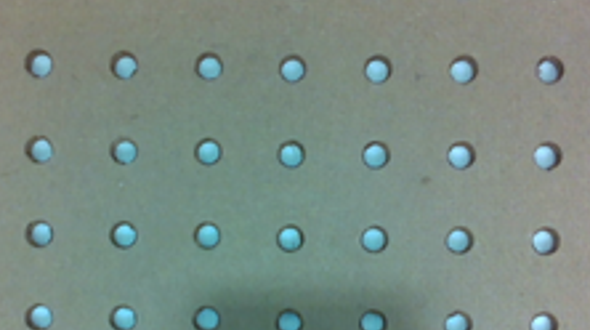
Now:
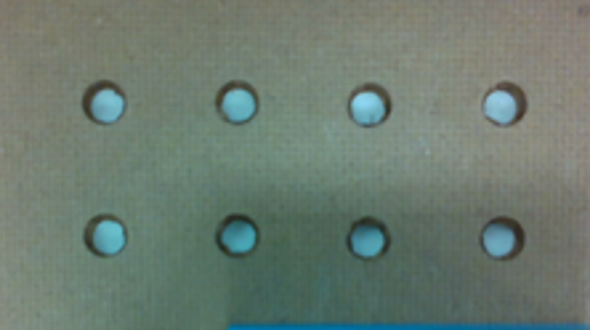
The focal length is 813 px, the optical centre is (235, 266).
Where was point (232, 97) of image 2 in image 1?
[204, 231]
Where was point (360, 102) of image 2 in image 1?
[285, 235]
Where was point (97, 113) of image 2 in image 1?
[118, 240]
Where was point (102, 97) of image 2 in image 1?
[122, 230]
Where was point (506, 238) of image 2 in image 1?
[376, 322]
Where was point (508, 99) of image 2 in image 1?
[378, 234]
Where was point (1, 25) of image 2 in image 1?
[59, 186]
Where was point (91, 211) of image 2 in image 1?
[114, 303]
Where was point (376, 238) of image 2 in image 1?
[294, 321]
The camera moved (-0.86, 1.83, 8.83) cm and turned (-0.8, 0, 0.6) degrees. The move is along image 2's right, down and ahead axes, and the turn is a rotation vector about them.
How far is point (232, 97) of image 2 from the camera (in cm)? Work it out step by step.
In image 1: (204, 231)
Lens distortion: small
Without the rotation = (204, 231) rotated by (0.8, 0, -0.6) degrees = (204, 220)
Shift in y = 220 - 97 = 123 px
Pixels from centre = 220 - 266 = -46 px
Depth = (focal length · move down - pixels from centre · move ahead) / shift = (813 · 1.83 - (-46) · 8.83) / 123 = (1487.79 - (-406.18)) / 123 = 1893.97 / 123 = 15.4 cm
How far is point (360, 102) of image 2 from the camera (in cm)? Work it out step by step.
In image 1: (285, 235)
Lens distortion: small
Without the rotation = (285, 235) rotated by (0.8, 0, -0.6) degrees = (285, 223)
Shift in y = 223 - 102 = 121 px
Pixels from centre = 223 - 266 = -43 px
Depth = (focal length · move down - pixels from centre · move ahead) / shift = (813 · 1.83 - (-43) · 8.83) / 121 = (1487.79 - (-379.69)) / 121 = 1867.48 / 121 = 15.4 cm
